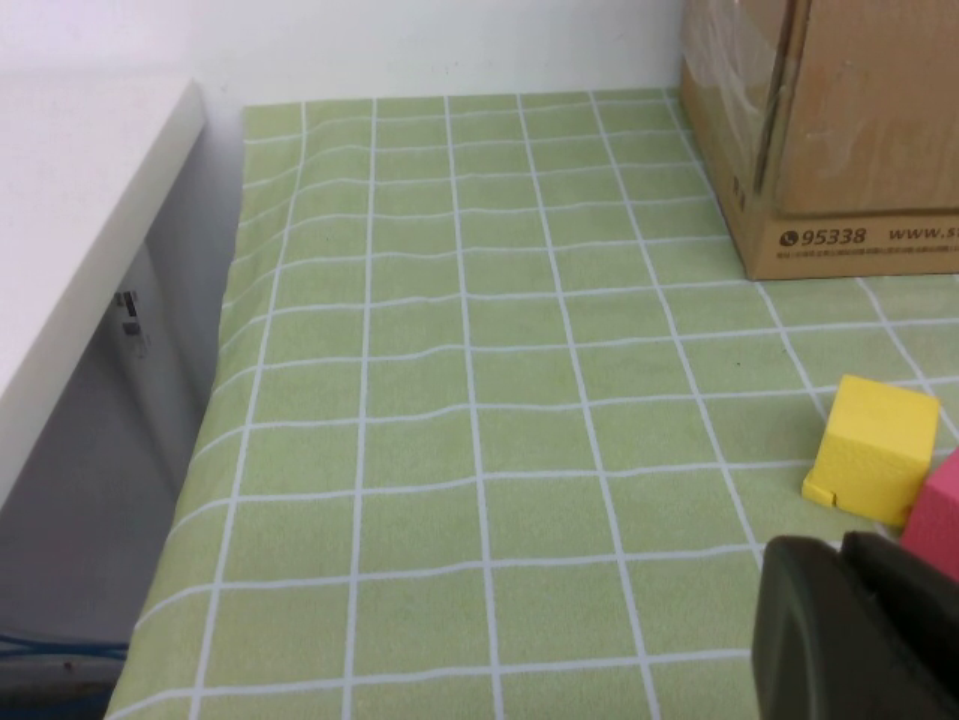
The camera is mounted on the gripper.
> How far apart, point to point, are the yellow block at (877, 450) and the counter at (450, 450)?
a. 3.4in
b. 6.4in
b.
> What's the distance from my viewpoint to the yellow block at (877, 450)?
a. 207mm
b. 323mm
b.
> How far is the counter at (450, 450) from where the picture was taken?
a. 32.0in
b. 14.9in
b.
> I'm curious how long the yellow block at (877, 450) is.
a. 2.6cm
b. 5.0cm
b.
